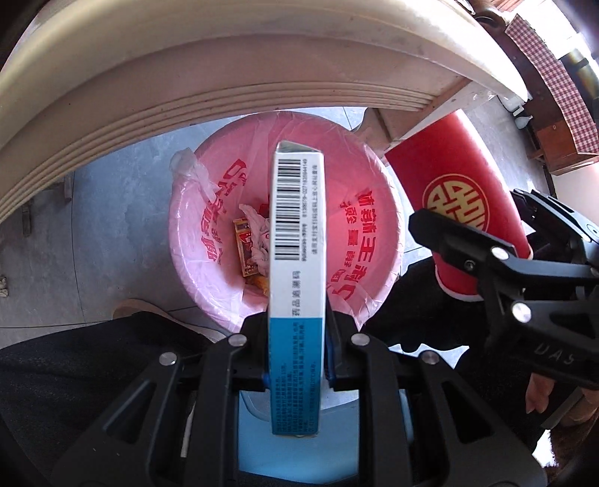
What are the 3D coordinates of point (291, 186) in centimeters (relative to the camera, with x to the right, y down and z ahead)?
(-0.3, -1.9, 7.8)

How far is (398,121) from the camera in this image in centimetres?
22.9

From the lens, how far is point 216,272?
27.3 cm

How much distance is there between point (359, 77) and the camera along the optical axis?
0.421ft

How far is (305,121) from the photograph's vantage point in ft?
0.789

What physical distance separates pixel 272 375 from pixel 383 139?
11.34 inches

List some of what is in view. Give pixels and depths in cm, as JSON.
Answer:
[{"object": "pink-lined round bin", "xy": [378, 262], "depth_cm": 27.2}, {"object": "blue-and-white cardboard medicine box", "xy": [297, 270], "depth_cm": 7.4}]

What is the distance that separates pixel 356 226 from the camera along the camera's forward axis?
0.331 m

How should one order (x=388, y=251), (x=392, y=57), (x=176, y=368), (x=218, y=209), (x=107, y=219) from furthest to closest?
1. (x=107, y=219)
2. (x=218, y=209)
3. (x=388, y=251)
4. (x=392, y=57)
5. (x=176, y=368)

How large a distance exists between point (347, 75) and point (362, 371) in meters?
0.167

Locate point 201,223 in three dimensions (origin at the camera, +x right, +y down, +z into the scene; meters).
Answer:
(-0.123, -0.022, 0.270)

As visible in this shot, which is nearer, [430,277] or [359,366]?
[359,366]

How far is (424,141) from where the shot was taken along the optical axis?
0.273ft

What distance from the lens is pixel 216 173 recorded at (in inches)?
10.16

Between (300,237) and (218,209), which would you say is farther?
(218,209)

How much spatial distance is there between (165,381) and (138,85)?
0.134 meters

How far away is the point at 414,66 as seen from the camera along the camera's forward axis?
0.373 ft

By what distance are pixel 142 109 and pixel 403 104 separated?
0.698 feet
